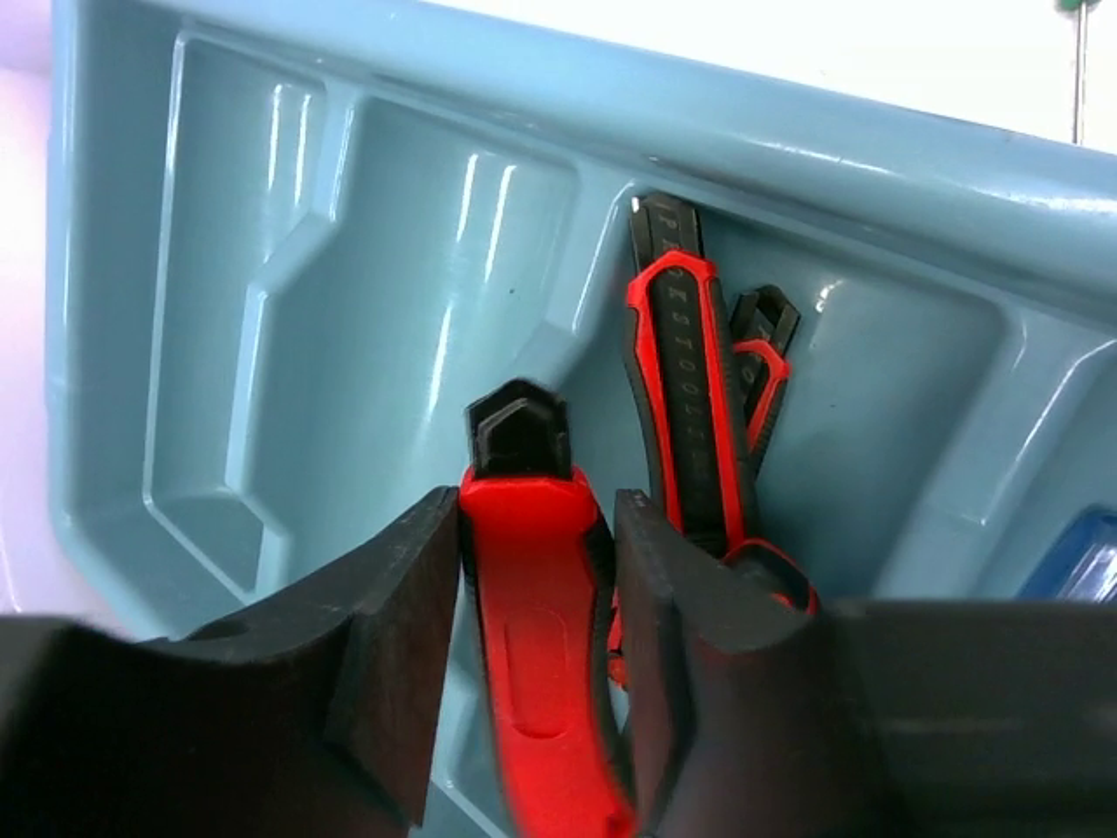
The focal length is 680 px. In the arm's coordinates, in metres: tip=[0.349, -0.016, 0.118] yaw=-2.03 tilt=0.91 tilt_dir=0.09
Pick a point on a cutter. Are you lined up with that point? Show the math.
Cutter: at (533, 594)
Going straight down, the gripper lands at: (536, 503)
Offset right in the image: about 0.008 m
Offset up in the image: about -0.015 m
Image right, in the arm's axes = (cos(yaw), sin(yaw)) = (cos(-2.03), sin(-2.03)) = (-0.443, -0.896)
Image up, in the arm's axes = (-sin(yaw), cos(yaw)) = (0.896, -0.443)
Move = offset right * image right + offset up * image up = 0.008 * (-0.443, -0.896) + (-0.015) * (0.896, -0.443) = (-0.017, -0.001) m
Target = tip + move = (0.349, -0.016) + (-0.017, -0.001) = (0.332, -0.017) m
Distance to move = sqrt((-0.017)^2 + (-0.001)^2) = 0.017 m
Lined up (within 0.02 m)? 0.017 < 0.02, so yes
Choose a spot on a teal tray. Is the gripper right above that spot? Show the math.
Teal tray: at (349, 229)
Going straight down, the gripper lands at: (536, 503)
Offset right in the image: about -0.134 m
Offset up in the image: about 0.077 m
Image right, in the arm's axes = (cos(yaw), sin(yaw)) = (cos(-2.03), sin(-2.03)) = (-0.443, -0.896)
Image up, in the arm's axes = (-sin(yaw), cos(yaw)) = (0.896, -0.443)
Move = offset right * image right + offset up * image up = -0.134 * (-0.443, -0.896) + 0.077 * (0.896, -0.443) = (0.128, 0.086) m
Target = tip + move = (0.349, -0.016) + (0.128, 0.086) = (0.477, 0.070) m
Distance to move = sqrt(0.128^2 + 0.086^2) = 0.154 m
Lined up (within 0.02 m)? 0.154 >= 0.02, so no
